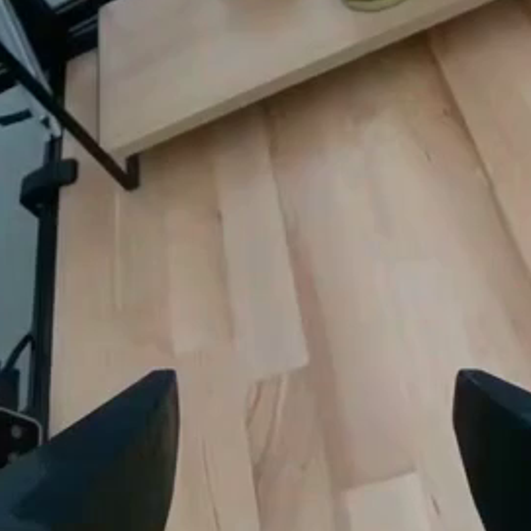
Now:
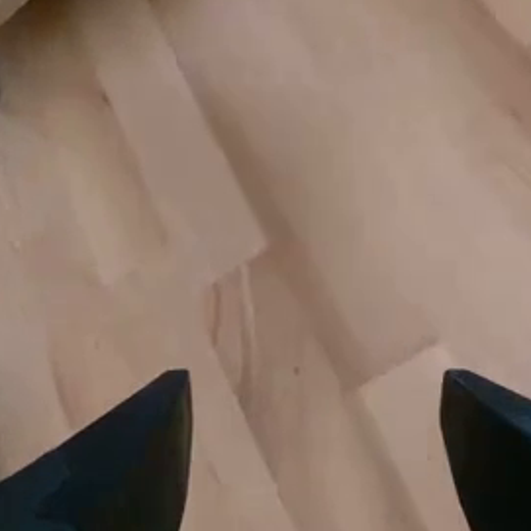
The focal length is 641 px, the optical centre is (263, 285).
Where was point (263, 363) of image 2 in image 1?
[279, 451]
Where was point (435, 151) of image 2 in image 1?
[450, 330]
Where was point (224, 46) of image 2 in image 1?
[317, 204]
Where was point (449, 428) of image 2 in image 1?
on the gripper
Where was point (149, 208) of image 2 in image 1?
[227, 308]
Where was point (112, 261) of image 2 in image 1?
[187, 340]
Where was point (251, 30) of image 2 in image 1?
[341, 199]
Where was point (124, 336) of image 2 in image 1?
[179, 399]
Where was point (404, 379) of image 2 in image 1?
[381, 494]
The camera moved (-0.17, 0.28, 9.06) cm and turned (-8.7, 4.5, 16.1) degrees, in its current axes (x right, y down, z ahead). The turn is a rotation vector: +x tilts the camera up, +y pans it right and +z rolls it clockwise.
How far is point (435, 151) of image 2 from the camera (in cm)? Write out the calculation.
Match in image 1: (450, 330)
Lens distortion: small
With the camera's turn undone = (450, 330) rotated by (8.7, -4.5, -16.1) degrees = (390, 188)
Shift in x = 390 - 435 = -45 px
Pixels from centre = 390 - 263 = 127 px
Depth = (focal length × move right - pixels from centre × move ahead) / shift = (641 × (-0.17) - 127 × 9.06) / (-45) = (-108.97 - 1150.62) / (-45) = -1259.59 / (-45) = 28.0 cm
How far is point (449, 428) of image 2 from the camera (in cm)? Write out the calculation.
Match in image 1: it moves with the camera, so can't triangulate
Depth by eye ≈ 10.5 cm
